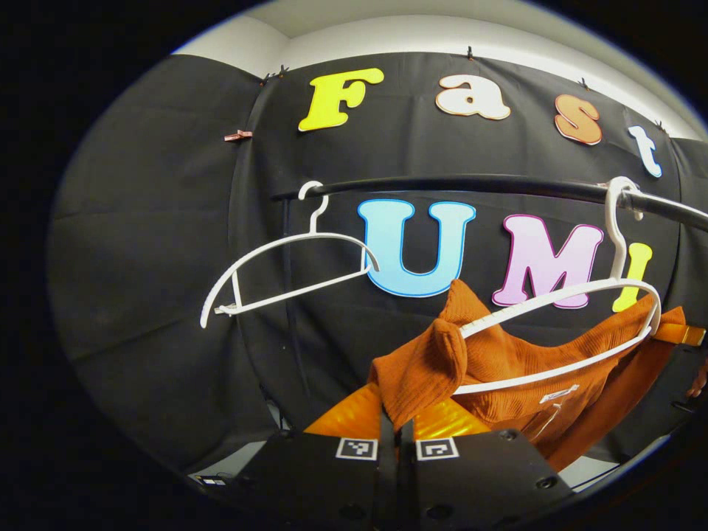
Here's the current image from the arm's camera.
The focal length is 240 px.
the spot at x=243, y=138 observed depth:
78.5 cm
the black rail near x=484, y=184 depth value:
17.3 cm
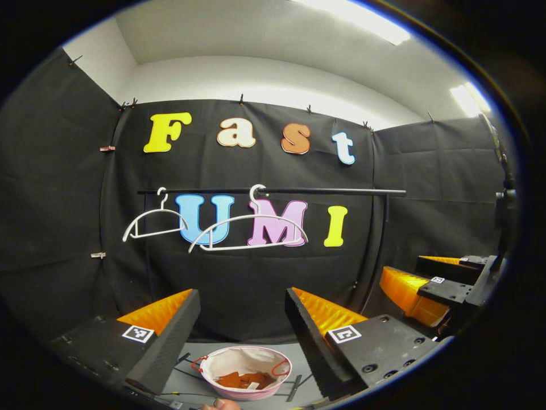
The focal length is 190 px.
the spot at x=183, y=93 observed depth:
102.4 cm
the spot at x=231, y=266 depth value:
100.6 cm
